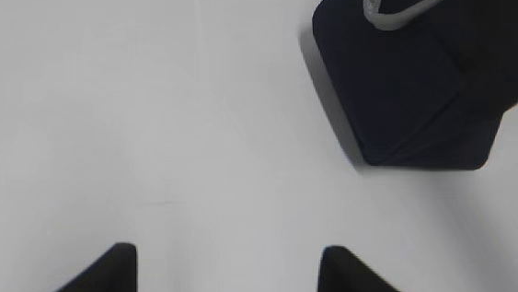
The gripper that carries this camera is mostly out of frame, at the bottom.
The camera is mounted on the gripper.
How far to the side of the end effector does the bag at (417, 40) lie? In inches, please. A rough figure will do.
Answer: right: 6 in
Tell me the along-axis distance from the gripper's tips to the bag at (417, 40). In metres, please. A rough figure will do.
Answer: about 0.30 m
